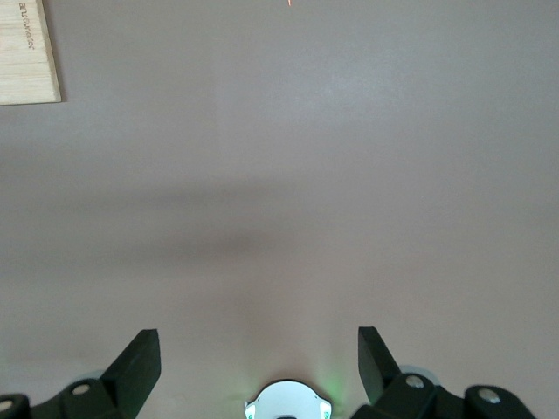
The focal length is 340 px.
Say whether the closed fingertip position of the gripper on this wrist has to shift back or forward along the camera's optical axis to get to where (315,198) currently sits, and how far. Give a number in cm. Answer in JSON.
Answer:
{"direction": "forward", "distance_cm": 47.0}

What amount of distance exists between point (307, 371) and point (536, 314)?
1.598 ft

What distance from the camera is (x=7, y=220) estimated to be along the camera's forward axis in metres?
0.651

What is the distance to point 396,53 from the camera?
57.0 cm

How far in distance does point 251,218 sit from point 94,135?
322 millimetres

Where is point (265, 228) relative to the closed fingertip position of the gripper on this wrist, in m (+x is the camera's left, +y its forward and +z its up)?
(0.019, 0.486, 0.026)

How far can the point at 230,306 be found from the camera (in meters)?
0.691

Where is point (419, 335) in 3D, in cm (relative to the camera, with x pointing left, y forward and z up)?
(-28.8, 70.2, -26.1)

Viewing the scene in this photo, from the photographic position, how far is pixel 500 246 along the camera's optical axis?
2.139 feet

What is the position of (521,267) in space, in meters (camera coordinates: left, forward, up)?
(-0.475, 0.662, -0.112)

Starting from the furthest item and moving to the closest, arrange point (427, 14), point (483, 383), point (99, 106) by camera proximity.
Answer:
point (483, 383) → point (99, 106) → point (427, 14)

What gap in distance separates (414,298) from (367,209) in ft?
0.704

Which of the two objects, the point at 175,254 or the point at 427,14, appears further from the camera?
the point at 175,254

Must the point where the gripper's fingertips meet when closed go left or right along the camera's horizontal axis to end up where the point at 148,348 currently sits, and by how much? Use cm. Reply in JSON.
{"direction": "left", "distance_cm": 4.4}

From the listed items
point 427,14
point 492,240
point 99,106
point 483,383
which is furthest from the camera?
point 483,383

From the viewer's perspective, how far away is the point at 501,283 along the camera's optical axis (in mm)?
671

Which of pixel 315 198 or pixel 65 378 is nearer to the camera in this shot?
pixel 315 198

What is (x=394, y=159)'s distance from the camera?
61.4 cm

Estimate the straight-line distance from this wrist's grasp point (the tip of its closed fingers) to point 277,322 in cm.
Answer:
56.2

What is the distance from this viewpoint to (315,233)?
0.651 metres

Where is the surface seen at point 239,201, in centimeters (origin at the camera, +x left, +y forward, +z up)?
(7.9, 63.7, 1.8)

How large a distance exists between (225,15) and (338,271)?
1.650ft

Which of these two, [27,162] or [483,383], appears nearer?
[27,162]

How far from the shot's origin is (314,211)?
640 mm

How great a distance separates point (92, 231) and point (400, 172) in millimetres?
600

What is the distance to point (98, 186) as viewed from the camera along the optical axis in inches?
24.93

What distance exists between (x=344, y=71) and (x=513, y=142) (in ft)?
1.090
